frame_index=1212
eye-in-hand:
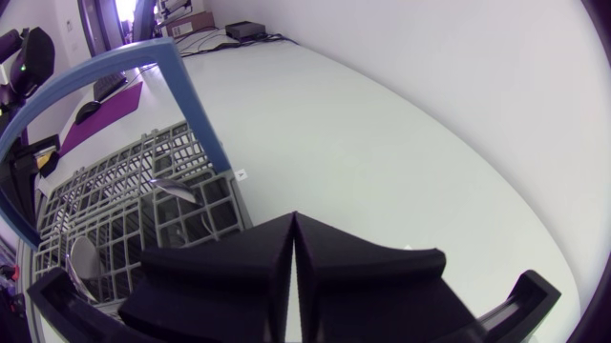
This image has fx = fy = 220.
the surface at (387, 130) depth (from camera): 13.6 in
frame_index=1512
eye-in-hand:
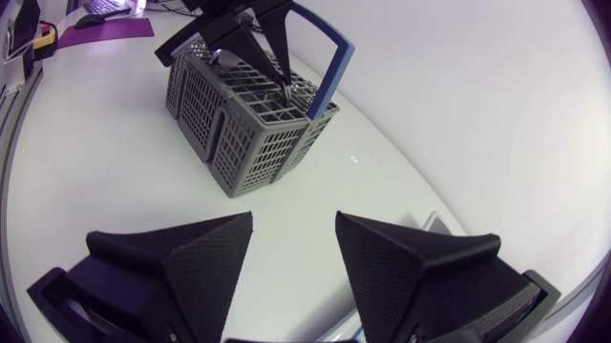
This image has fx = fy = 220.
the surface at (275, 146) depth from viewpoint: 8.7 in
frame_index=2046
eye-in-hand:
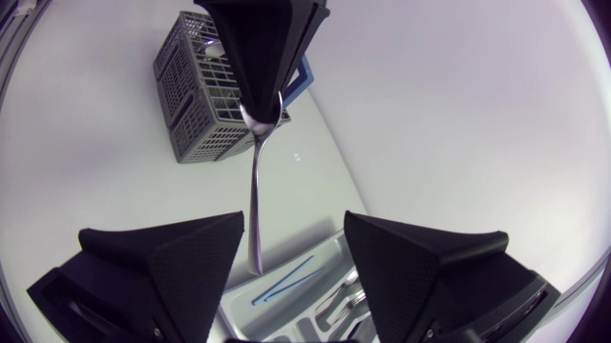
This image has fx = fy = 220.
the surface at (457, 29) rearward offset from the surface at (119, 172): 10.2 in
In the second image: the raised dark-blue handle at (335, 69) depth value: 7.4 in
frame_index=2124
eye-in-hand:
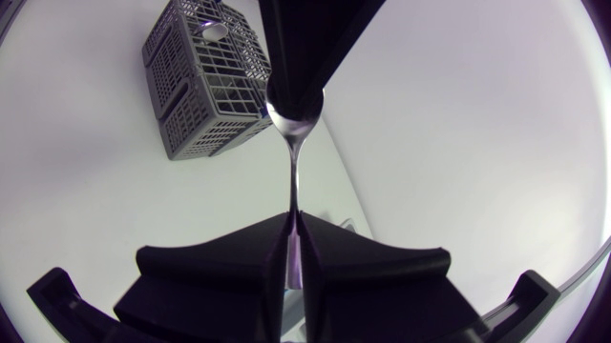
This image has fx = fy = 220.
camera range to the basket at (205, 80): 7.3 in
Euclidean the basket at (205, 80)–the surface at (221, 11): 6.4 in
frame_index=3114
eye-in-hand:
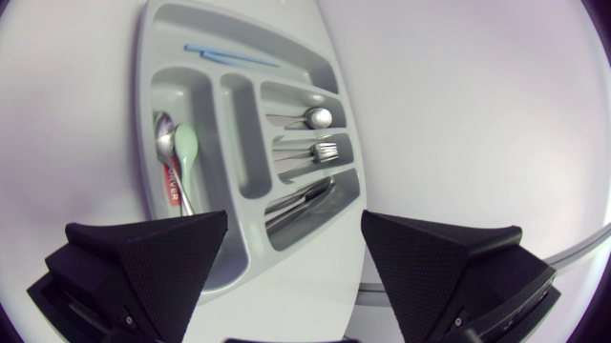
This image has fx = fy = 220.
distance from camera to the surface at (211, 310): 6.6 in
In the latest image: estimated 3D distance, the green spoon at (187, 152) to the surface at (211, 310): 6.2 in
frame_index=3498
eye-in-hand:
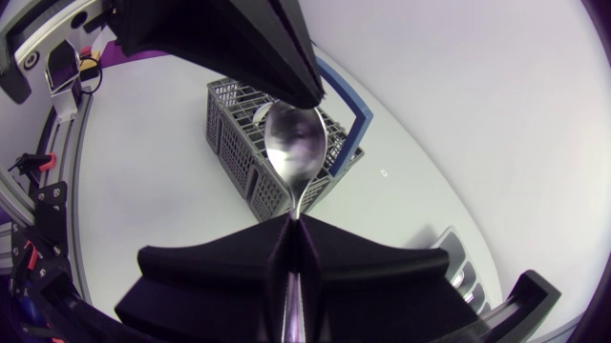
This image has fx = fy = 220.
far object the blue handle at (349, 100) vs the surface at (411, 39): the surface at (411, 39)
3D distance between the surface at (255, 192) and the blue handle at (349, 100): 6.6 in
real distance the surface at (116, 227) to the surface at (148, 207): 2.5 in
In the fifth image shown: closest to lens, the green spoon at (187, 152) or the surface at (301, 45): the green spoon at (187, 152)
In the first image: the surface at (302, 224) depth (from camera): 3.1 in
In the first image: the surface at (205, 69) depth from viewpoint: 22.9 in
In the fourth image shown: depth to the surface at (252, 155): 15.2 in
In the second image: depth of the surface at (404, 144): 24.8 in
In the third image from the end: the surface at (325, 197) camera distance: 21.1 in
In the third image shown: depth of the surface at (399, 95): 24.6 in
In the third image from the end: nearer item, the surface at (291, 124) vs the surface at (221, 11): the surface at (291, 124)
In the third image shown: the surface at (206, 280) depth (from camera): 2.7 in
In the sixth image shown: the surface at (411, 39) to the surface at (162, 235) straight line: 32.4 in
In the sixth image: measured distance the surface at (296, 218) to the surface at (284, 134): 1.6 in
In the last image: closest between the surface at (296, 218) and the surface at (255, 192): the surface at (296, 218)
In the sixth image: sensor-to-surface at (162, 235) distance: 9.8 in
